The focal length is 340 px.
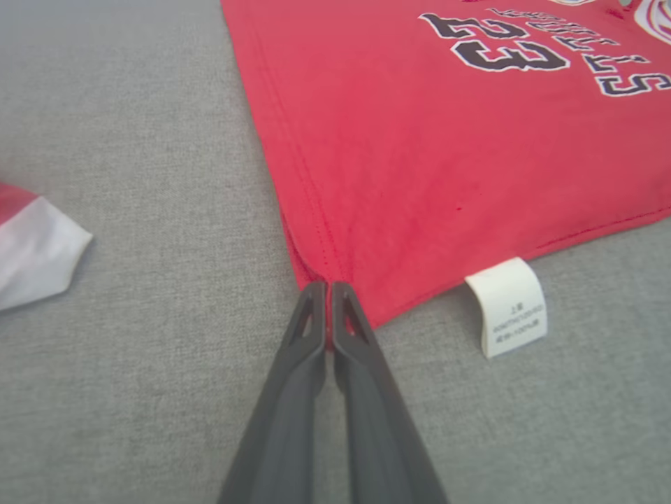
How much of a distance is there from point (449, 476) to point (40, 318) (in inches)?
5.48

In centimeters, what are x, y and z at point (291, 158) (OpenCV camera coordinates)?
(-2.0, -4.1, 15.3)

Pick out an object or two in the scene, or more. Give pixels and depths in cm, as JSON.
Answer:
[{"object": "care label", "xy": [508, 305], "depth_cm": 11.4}]

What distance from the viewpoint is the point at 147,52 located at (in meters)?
0.202

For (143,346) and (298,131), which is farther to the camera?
(298,131)

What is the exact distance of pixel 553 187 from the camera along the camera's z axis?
0.502 ft

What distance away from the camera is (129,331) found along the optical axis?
4.33 inches

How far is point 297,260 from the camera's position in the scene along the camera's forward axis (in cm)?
12.2

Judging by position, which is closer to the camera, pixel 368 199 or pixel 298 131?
pixel 368 199

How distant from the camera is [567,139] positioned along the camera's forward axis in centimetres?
17.2

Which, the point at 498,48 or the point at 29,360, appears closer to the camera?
the point at 29,360

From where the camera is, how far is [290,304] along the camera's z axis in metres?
0.119

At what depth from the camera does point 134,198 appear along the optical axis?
0.450ft

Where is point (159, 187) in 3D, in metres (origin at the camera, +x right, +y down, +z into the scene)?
(-0.073, -0.026, 0.141)

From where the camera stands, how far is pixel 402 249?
0.429 feet

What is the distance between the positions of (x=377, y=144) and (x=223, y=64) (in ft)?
0.353

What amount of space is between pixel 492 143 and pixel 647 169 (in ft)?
0.258

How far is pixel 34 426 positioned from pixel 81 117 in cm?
13.9
